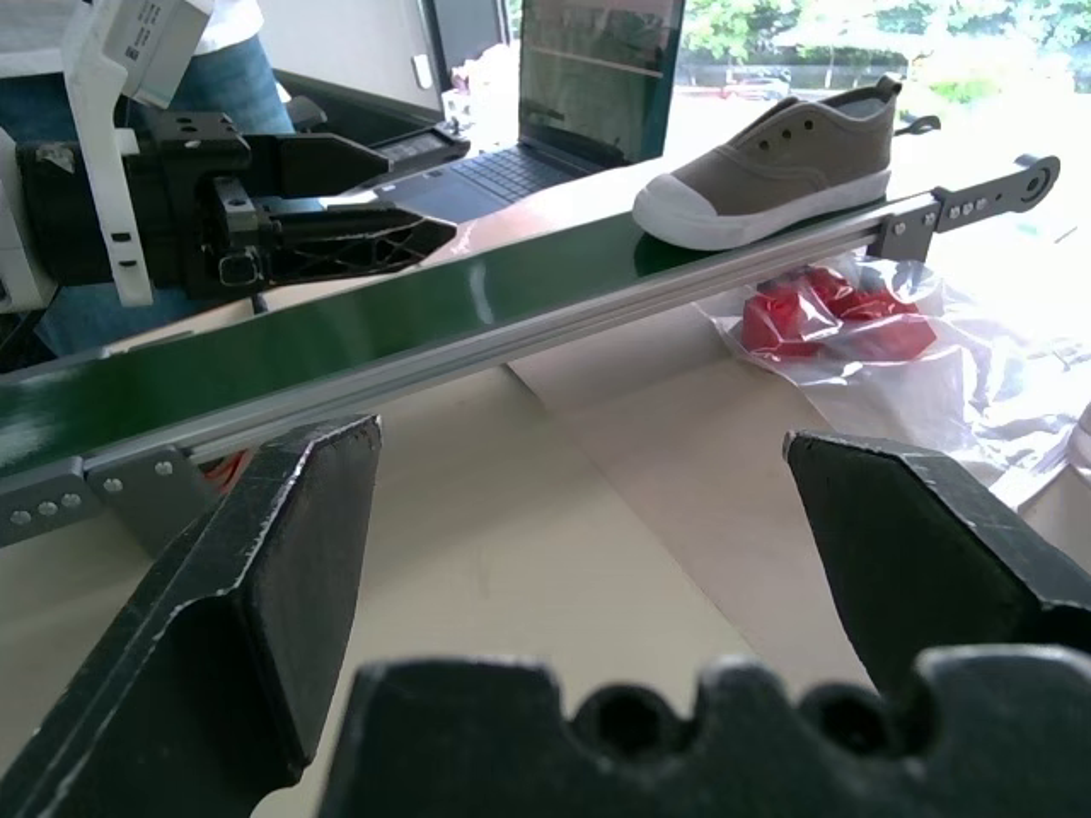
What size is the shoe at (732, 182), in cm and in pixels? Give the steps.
True size ≈ 15.2 cm
Edges: (634, 216), (892, 128)
Size in pixels = √((892 - 634)² + (216 - 128)²) = 273 px
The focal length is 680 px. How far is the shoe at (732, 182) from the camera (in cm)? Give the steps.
Depth = focal length · true size / size in pixels = 680 · 15.2 / 273 = 37.9 cm
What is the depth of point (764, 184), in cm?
36.7
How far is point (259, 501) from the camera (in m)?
0.066
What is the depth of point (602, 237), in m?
0.401
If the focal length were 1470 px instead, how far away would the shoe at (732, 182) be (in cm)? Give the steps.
Depth = focal length · true size / size in pixels = 1470 · 15.2 / 273 = 81.8 cm
